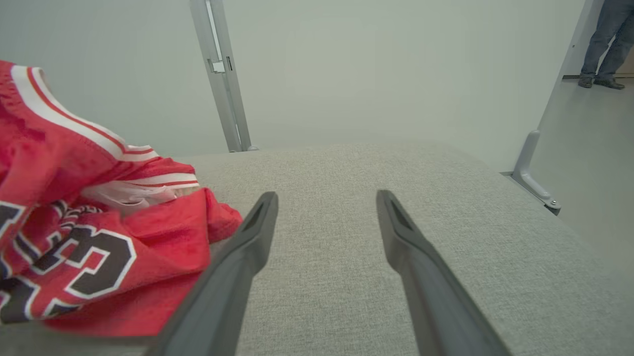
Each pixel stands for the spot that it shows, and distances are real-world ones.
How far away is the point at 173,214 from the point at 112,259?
61mm

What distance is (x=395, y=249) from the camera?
82 millimetres

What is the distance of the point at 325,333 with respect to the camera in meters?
0.180

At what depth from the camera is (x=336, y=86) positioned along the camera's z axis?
0.714 metres

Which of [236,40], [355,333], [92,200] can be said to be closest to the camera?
[355,333]

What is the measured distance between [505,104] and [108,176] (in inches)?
38.76

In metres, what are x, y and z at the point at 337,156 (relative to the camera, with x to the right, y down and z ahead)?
(0.035, -0.036, 0.423)

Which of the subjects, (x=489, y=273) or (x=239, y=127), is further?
(x=239, y=127)

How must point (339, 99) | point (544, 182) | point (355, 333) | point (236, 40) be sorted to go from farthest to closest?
1. point (544, 182)
2. point (339, 99)
3. point (236, 40)
4. point (355, 333)

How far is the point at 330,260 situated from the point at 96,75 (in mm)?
810

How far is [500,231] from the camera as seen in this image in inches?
10.26

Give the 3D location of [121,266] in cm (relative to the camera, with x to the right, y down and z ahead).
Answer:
(-13.5, 6.1, 16.6)

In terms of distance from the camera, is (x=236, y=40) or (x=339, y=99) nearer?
(x=236, y=40)

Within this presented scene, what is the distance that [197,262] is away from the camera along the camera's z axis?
0.640ft

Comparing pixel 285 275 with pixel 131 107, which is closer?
pixel 285 275

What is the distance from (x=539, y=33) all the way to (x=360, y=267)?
34.62 inches

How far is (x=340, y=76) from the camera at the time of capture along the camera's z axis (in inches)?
27.55

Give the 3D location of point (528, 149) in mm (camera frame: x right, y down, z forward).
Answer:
(739, -99, 843)

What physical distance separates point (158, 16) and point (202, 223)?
2.094ft

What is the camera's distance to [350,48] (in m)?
0.665

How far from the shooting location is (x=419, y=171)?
369 mm

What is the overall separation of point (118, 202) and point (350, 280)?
213 millimetres

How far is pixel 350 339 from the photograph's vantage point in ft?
0.579
